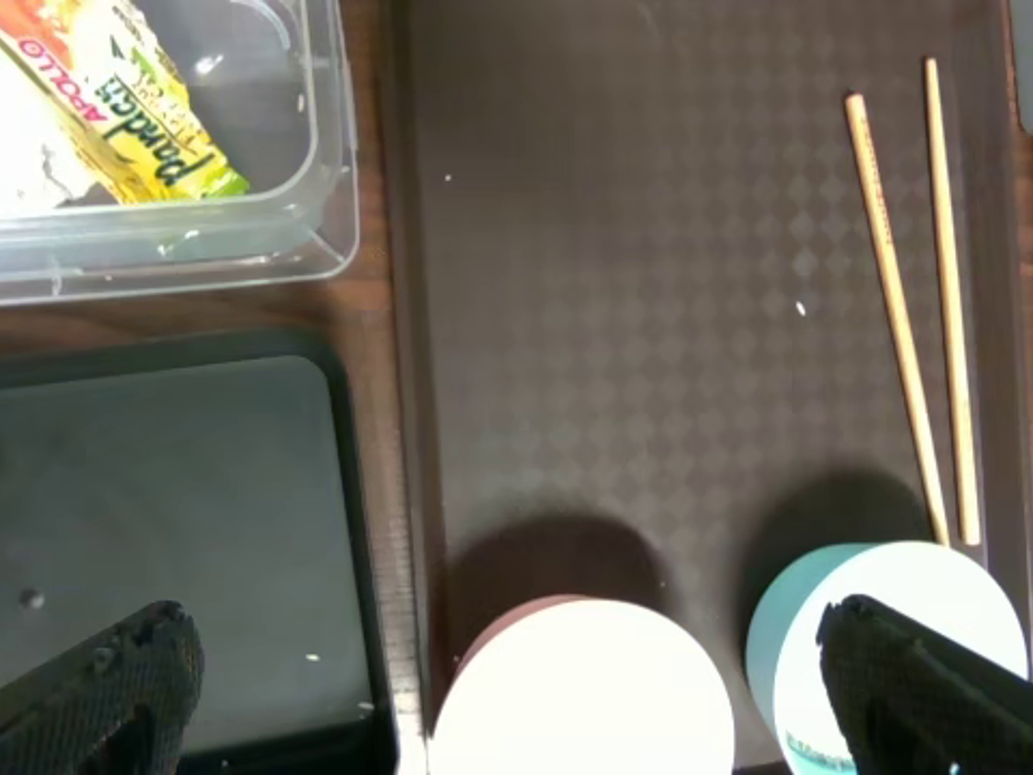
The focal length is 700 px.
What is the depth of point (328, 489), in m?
0.292
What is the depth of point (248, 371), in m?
0.286
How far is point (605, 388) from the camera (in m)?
0.315
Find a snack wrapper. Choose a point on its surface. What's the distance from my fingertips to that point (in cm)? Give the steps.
Where the fingertips would meet: at (498, 636), depth: about 9.5 cm
Snack wrapper: at (80, 44), depth: about 24.1 cm
Forward = object depth - fingertip depth = 24.1 - 9.5 = 14.6 cm
Right of the fingertips: about -14.7 cm
Down from the fingertips: about -15.4 cm
Straight-line distance = sqrt(forward^2 + right^2 + down^2) = sqrt(14.6^2 + (-14.7)^2 + (-15.4)^2) = 25.8 cm
